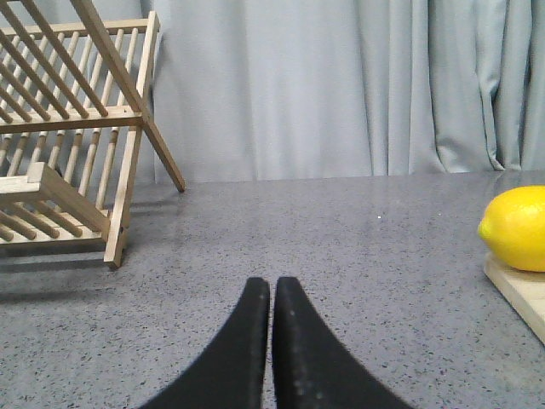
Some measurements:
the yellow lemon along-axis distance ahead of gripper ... 17 cm
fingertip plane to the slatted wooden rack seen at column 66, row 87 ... 36 cm
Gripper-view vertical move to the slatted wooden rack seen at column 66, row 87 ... Up
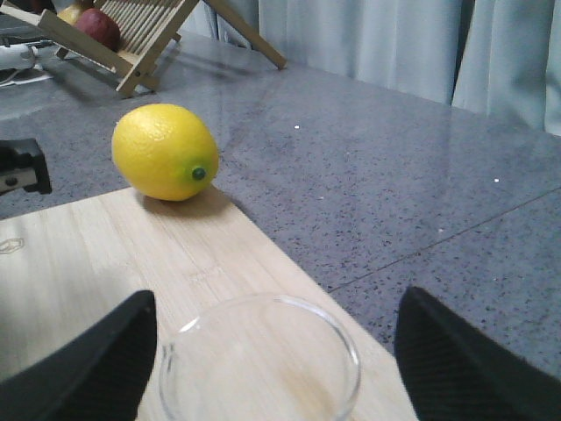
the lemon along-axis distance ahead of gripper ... 16 cm
